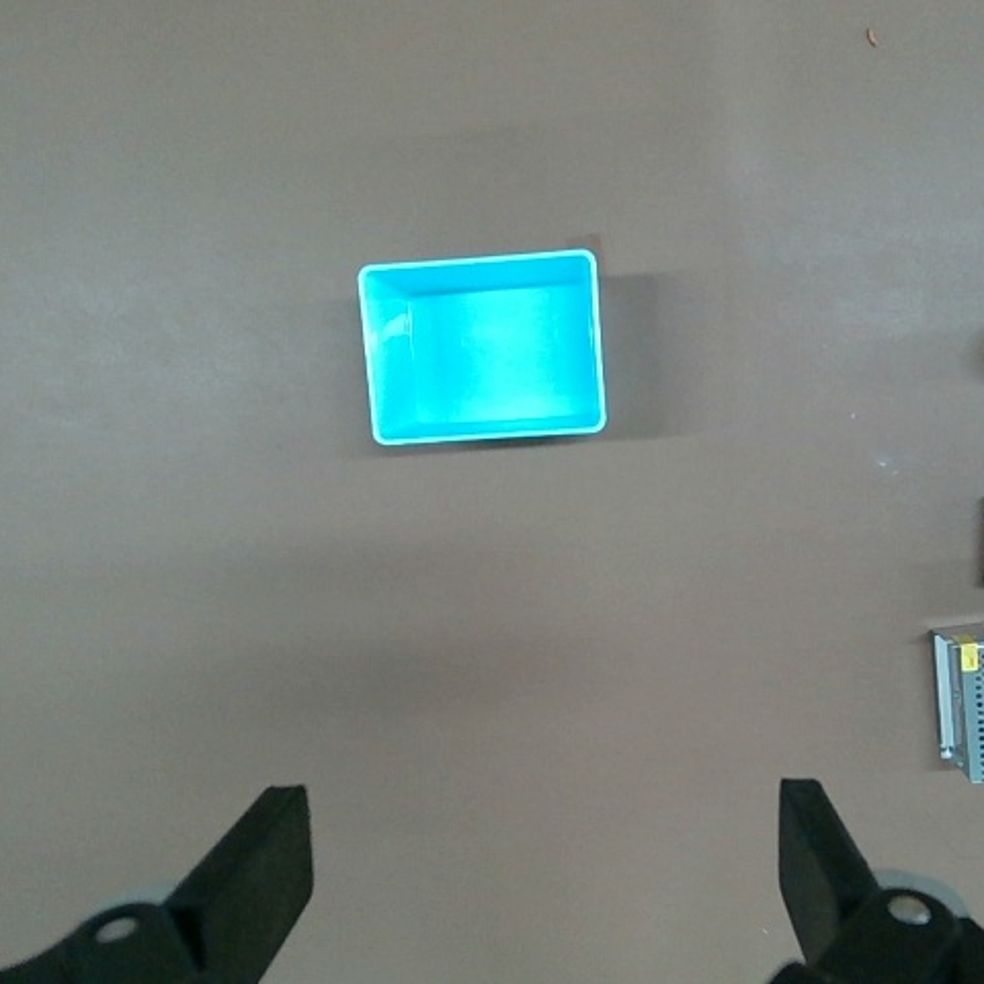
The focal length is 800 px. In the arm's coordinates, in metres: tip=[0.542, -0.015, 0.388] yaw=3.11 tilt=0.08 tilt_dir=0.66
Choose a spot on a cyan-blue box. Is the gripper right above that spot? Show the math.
Cyan-blue box: pixel (486, 429)
Going straight down, the gripper lands at: (620, 510)
Offset right in the image ≈ -0.087 m
Offset up in the image ≈ 0.059 m
Image right, in the arm's axes = (cos(yaw), sin(yaw)) = (cos(3.11), sin(3.11)) = (-1.000, 0.032)
Image up, in the arm's axes = (-sin(yaw), cos(yaw)) = (-0.032, -1.000)
Move = offset right × image right + offset up × image up = -0.087 × (-1.000, 0.032) + 0.059 × (-0.032, -1.000) = (0.085, -0.062) m
Goal = tip + move = (0.542, -0.015) + (0.085, -0.062) = (0.627, -0.077) m
Distance to move = √(0.085² + (-0.062)²) = 0.105 m
Lined up (within 0.02 m)? 0.105 ≥ 0.02, so no
